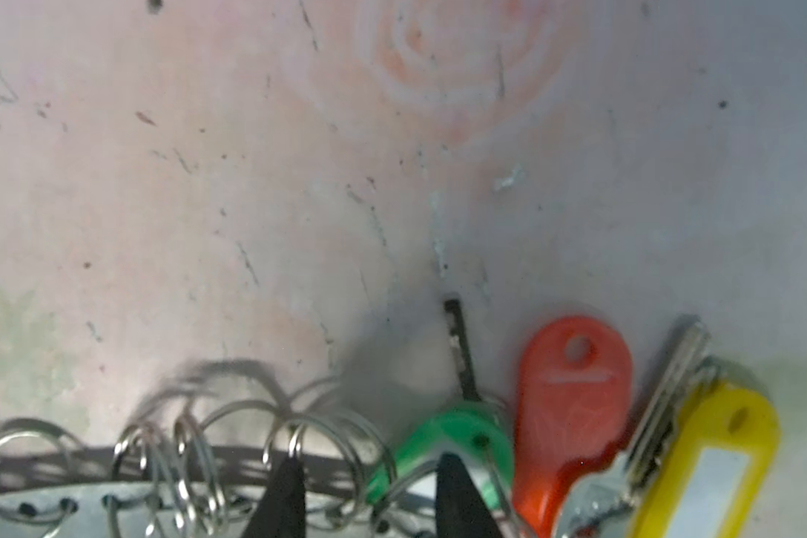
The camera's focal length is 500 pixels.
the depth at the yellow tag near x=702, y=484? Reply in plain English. The range from the camera to the yellow tag near x=702, y=484 is 9.9 cm.
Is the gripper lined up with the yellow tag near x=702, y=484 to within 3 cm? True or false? false
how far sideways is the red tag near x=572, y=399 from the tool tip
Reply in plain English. Relative to the jaws, the side-to-side position of the red tag near x=572, y=399 is 4.3 cm right.
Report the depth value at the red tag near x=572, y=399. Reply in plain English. Measured from the camera, the red tag near x=572, y=399 is 10.2 cm away.
